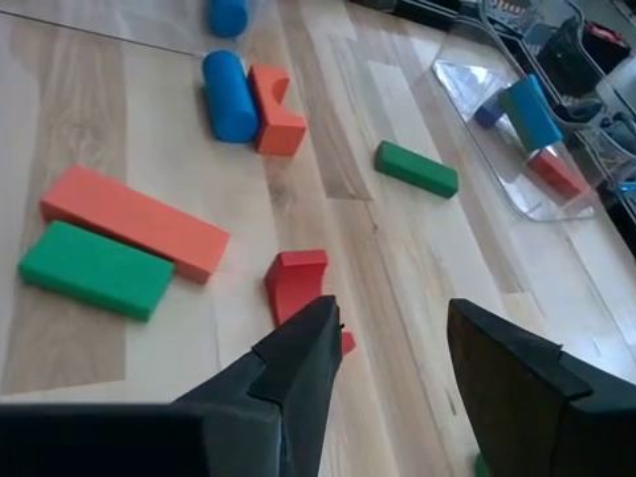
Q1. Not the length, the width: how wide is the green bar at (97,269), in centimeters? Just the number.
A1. 3.2

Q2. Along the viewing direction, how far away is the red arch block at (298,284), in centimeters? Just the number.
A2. 24.6

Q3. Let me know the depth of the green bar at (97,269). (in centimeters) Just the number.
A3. 20.5

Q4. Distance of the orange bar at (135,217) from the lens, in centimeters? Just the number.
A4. 22.7

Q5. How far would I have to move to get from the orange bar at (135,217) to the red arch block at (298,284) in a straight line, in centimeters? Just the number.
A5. 9.4

